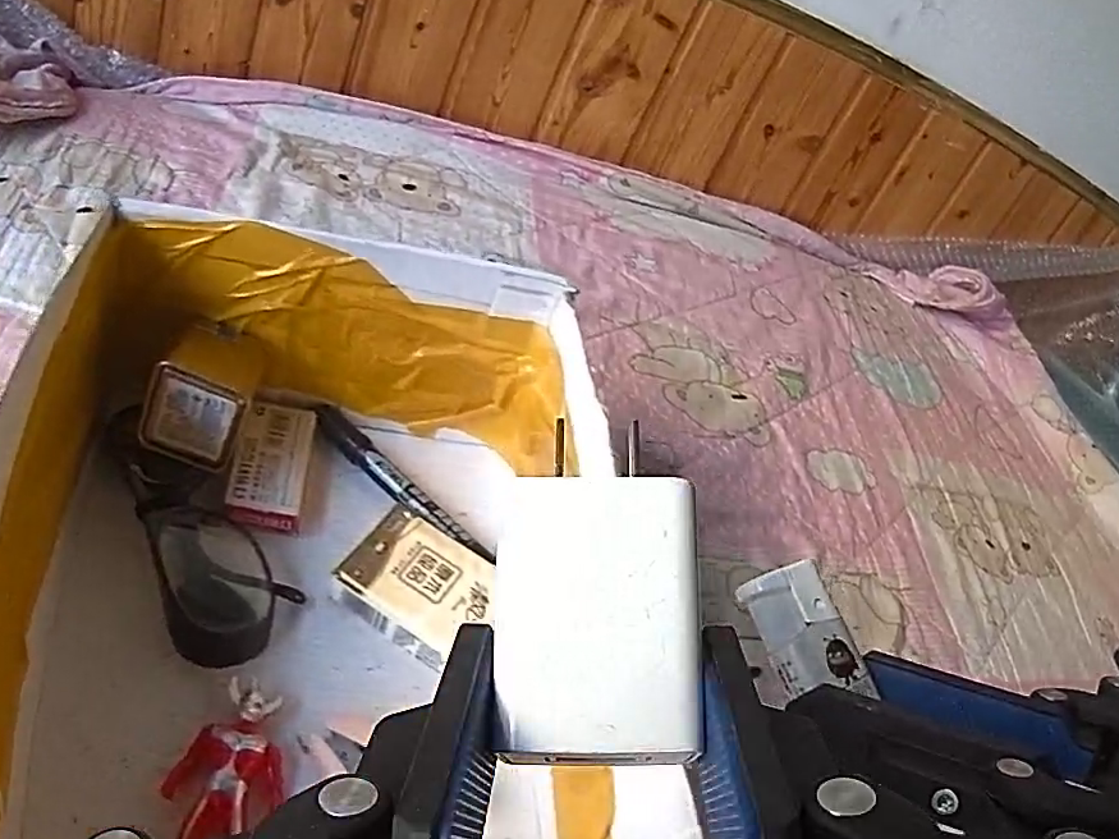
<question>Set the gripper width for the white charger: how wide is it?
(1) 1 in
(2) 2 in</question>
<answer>(1)</answer>
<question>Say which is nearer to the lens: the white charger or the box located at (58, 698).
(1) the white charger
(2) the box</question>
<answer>(1)</answer>
